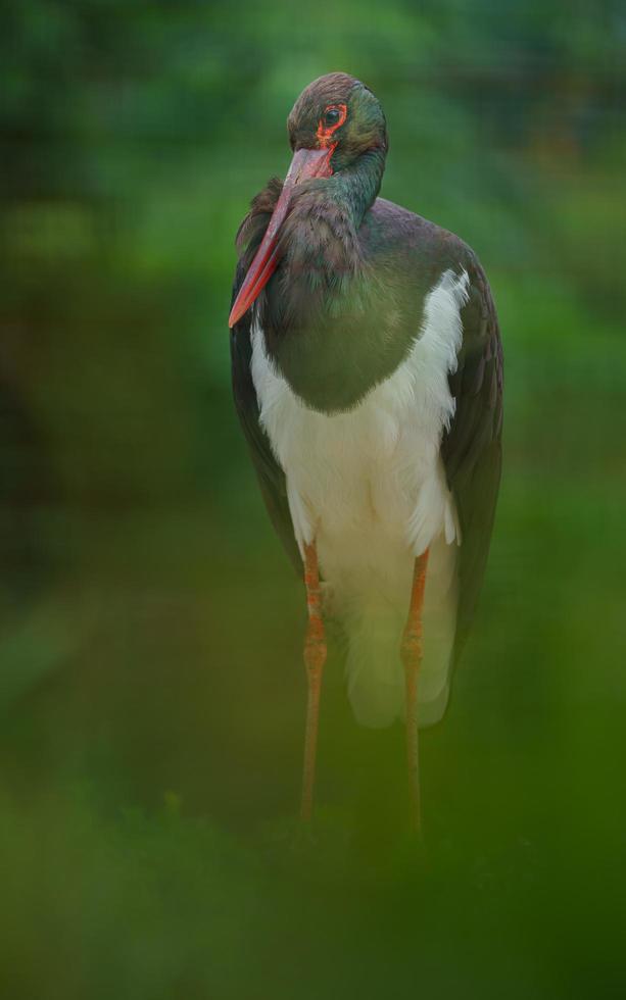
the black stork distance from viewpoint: 7.4 feet.
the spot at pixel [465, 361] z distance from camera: 7.6 feet.
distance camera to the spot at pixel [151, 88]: 9.5 feet.
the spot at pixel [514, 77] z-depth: 9.8 feet.
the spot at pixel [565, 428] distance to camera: 9.9 feet.
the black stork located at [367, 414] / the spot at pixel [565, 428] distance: 2.7 feet.
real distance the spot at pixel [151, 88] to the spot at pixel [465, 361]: 2.8 feet.
